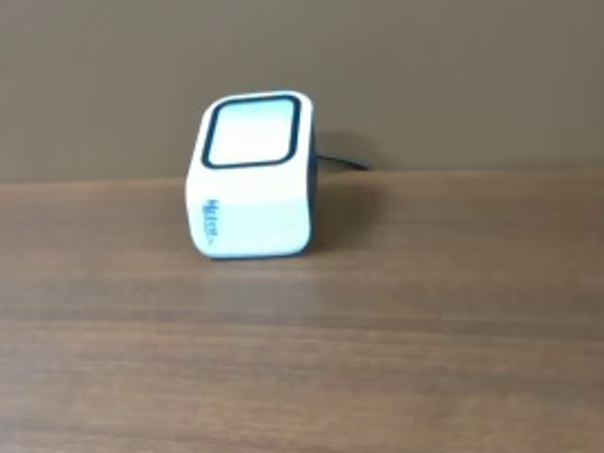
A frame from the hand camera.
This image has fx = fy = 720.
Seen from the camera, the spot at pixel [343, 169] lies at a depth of 64.7 cm.
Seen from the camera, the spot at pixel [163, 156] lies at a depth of 68.3 cm.
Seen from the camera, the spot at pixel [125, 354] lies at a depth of 44.5 cm.
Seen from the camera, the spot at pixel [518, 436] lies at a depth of 34.5 cm.
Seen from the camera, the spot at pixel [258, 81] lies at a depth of 62.5 cm.
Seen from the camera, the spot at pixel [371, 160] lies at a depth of 64.0 cm.
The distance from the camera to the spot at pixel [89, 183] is 70.3 cm.
